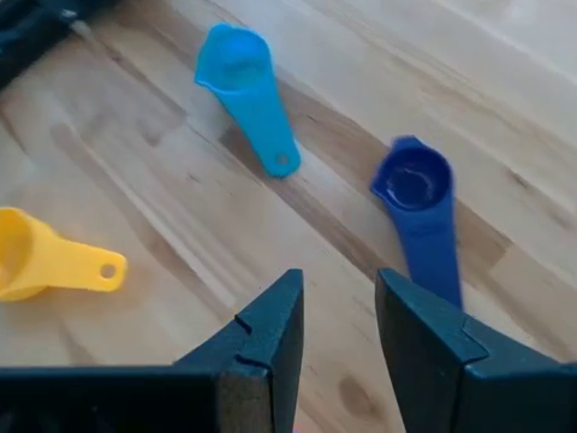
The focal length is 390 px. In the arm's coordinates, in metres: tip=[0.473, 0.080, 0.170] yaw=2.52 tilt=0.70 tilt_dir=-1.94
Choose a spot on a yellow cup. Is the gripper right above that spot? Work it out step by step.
Yellow cup: at (12, 259)
Where the gripper would land: (373, 320)
Error right in the image ≈ -0.290 m
Error up in the image ≈ 0.048 m
Image right, in the arm's axes = (cos(yaw), sin(yaw)) = (cos(2.52), sin(2.52)) = (-0.813, 0.582)
Image up, in the arm's axes = (-sin(yaw), cos(yaw)) = (-0.582, -0.813)
Move = error right * image right + error up * image up = -0.290 * (-0.813, 0.582) + 0.048 * (-0.582, -0.813) = (0.208, -0.208) m
New position = tip + move = (0.473, 0.080) + (0.208, -0.208) = (0.681, -0.128) m
Distance to move = sqrt(0.208^2 + (-0.208)^2) = 0.294 m
Lined up (within 0.02 m)? 0.294 >= 0.02, so no
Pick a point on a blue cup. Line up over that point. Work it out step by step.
Blue cup: at (233, 71)
Where the gripper would land: (373, 320)
Error right in the image ≈ -0.112 m
Error up in the image ≈ 0.214 m
Image right, in the arm's axes = (cos(yaw), sin(yaw)) = (cos(2.52), sin(2.52)) = (-0.813, 0.582)
Image up, in the arm's axes = (-sin(yaw), cos(yaw)) = (-0.582, -0.813)
Move = error right * image right + error up * image up = -0.112 * (-0.813, 0.582) + 0.214 * (-0.582, -0.813) = (-0.033, -0.239) m
New position = tip + move = (0.473, 0.080) + (-0.033, -0.239) = (0.440, -0.159) m
Distance to move = sqrt((-0.033)^2 + (-0.239)^2) = 0.241 m
Already lined up (within 0.02 m)? 0.241 >= 0.02, so no
